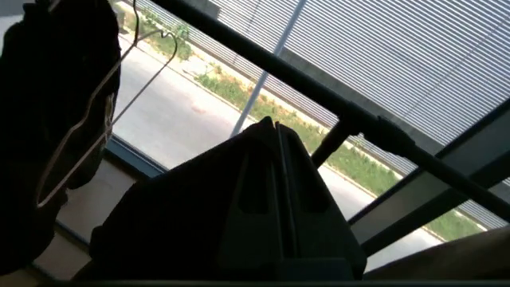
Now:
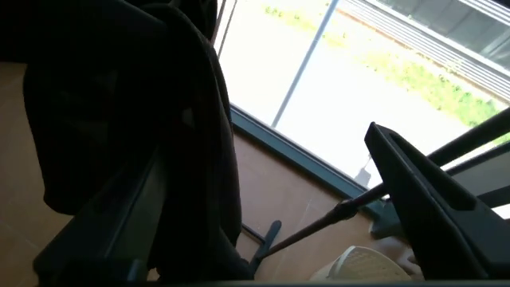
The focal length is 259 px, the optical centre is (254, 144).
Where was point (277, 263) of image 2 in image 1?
out of view
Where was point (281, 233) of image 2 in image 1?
out of view
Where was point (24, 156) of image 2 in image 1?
out of view
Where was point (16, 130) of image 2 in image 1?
out of view
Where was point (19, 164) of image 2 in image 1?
out of view
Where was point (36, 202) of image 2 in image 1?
out of view
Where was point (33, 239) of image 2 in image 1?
out of view
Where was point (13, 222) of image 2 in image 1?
out of view
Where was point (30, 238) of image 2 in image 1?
out of view
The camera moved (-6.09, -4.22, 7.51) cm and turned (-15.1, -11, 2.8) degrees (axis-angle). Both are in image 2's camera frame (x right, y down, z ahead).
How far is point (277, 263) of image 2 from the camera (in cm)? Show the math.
Same point in image 1: out of view, so can't triangulate
Depth by eye ≈ 116.7 cm
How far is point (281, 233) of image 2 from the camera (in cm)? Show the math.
Same point in image 1: out of view, so can't triangulate
Depth by eye ≈ 122.5 cm
